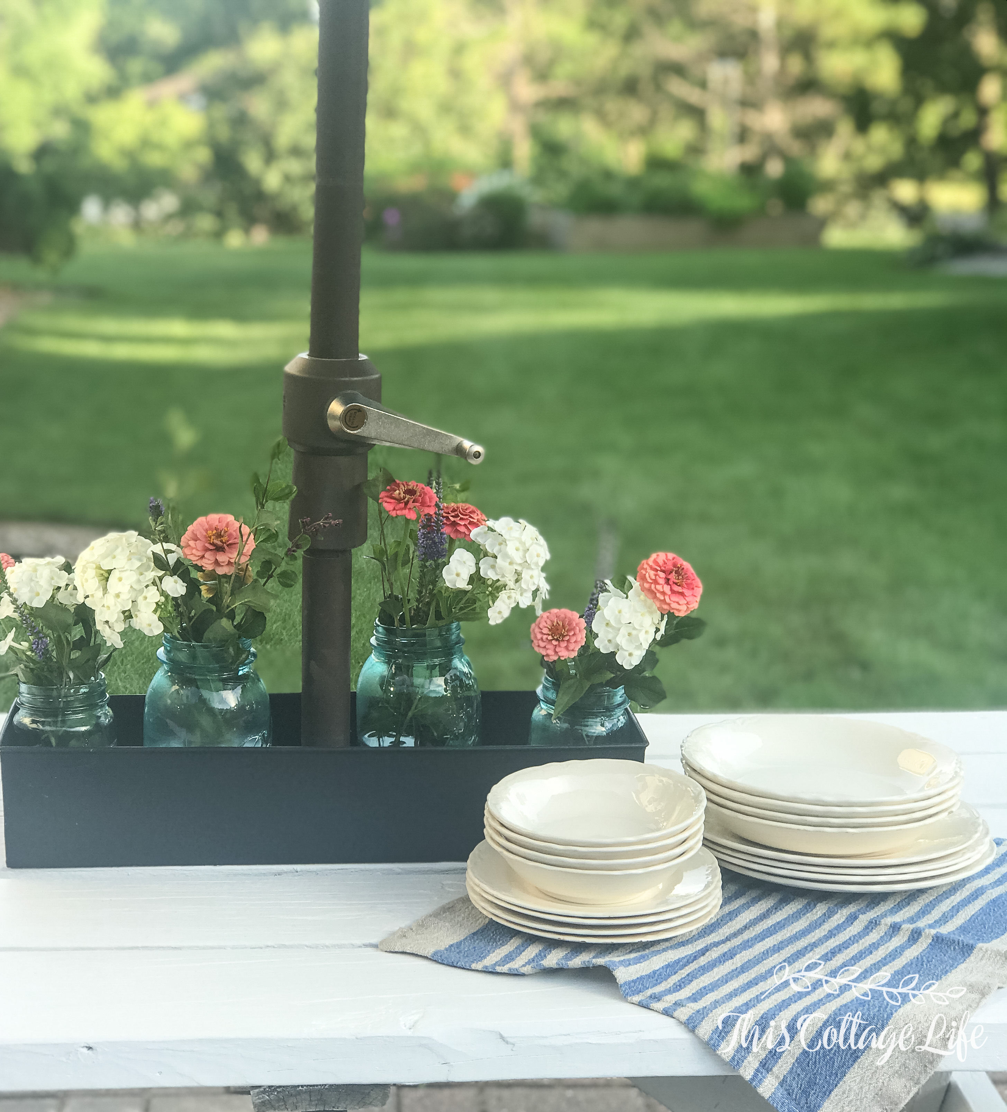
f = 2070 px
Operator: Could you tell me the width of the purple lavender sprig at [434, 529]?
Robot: 0.03m
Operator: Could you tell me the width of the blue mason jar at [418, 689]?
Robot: 0.12m
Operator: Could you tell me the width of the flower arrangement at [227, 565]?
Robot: 0.17m
